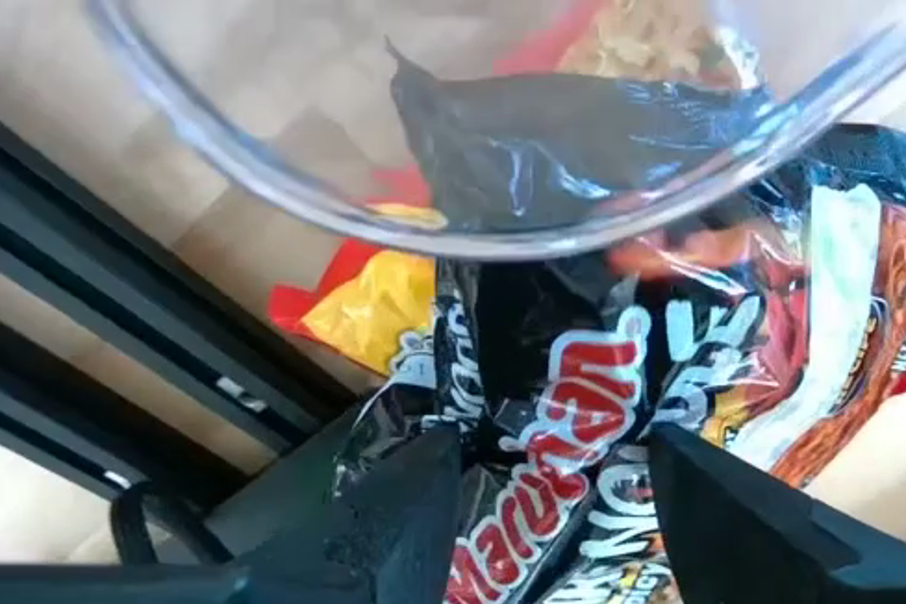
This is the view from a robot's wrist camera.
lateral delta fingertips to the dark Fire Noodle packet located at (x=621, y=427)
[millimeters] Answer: 11 mm right.
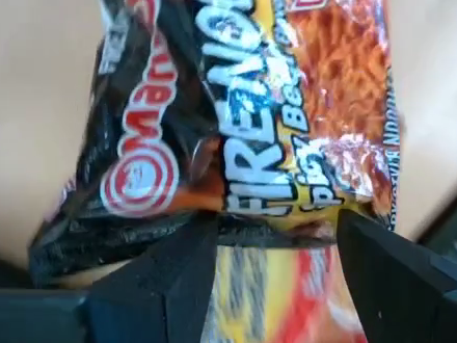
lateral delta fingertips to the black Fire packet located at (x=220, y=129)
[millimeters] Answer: 17 mm left.
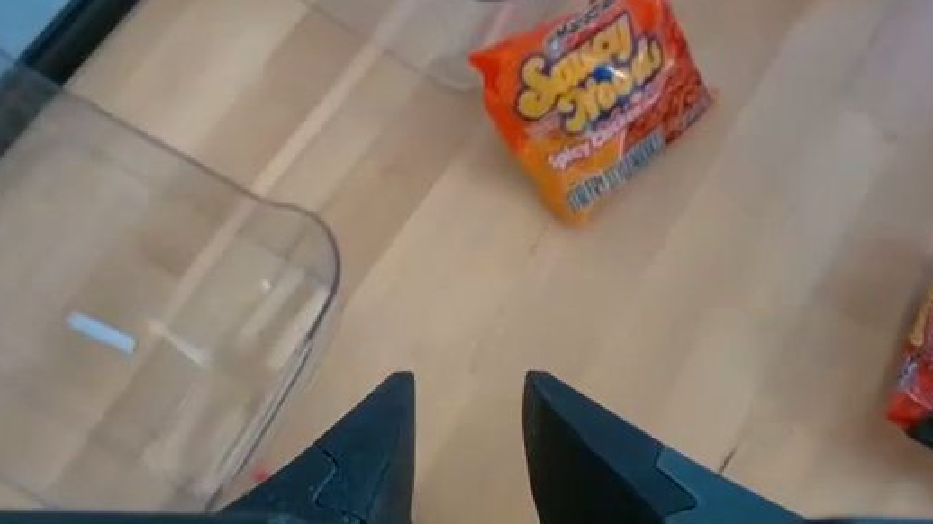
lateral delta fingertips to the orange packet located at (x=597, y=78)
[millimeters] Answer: 92 mm right.
